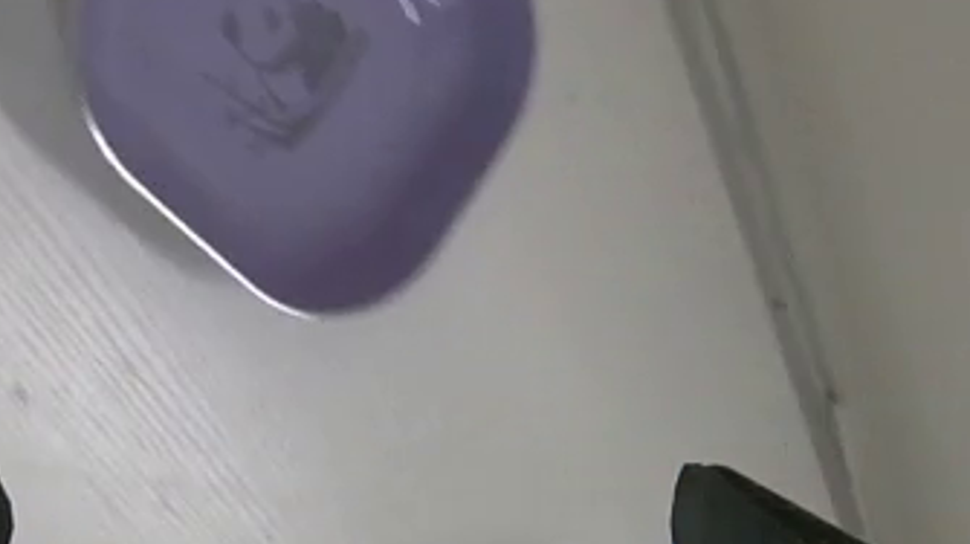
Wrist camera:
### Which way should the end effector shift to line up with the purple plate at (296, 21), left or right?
left

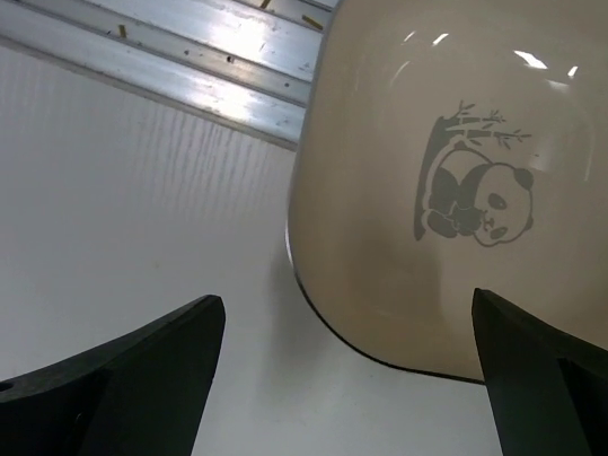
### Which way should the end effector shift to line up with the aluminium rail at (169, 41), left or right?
left

